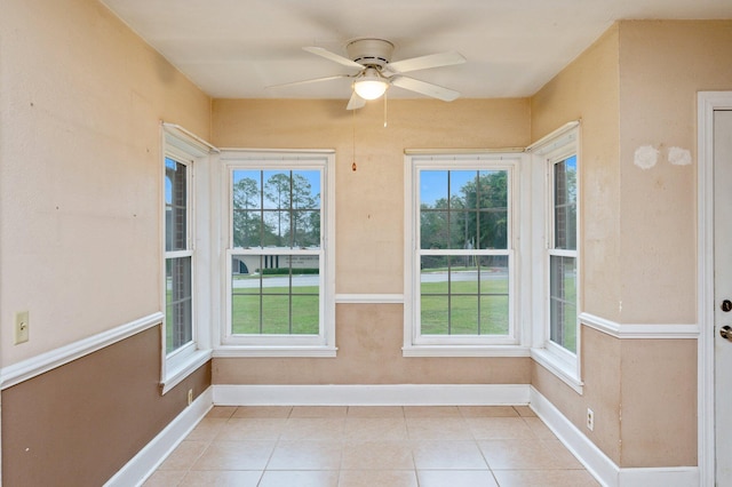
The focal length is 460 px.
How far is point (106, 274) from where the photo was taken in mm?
2322

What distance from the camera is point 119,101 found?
244 cm

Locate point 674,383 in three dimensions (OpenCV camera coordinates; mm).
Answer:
(1697, 771, 2516)

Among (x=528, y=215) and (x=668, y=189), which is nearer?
(x=668, y=189)

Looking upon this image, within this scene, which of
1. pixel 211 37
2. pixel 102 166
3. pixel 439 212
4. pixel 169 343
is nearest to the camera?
pixel 102 166

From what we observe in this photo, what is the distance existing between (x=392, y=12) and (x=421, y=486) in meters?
2.62

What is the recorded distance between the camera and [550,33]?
266 cm

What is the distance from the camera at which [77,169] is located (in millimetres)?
2080

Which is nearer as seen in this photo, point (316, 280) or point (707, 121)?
point (707, 121)

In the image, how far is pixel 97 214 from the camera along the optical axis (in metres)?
2.24

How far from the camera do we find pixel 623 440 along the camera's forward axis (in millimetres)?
2518

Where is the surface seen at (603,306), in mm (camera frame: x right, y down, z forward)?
(1401, 375, 2697)

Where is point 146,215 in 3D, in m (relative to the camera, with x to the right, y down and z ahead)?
(-1.31, -0.17, 2.72)

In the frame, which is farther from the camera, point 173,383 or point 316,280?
point 316,280

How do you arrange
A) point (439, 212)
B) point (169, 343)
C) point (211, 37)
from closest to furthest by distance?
point (211, 37) → point (169, 343) → point (439, 212)

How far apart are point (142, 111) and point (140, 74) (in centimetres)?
21

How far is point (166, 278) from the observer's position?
3193 millimetres

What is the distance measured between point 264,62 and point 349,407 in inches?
108

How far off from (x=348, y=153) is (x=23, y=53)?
7.87 feet

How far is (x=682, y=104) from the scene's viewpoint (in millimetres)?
2498

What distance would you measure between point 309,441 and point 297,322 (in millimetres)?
1074

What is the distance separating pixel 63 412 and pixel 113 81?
1.63 m

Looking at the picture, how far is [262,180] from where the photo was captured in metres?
3.96
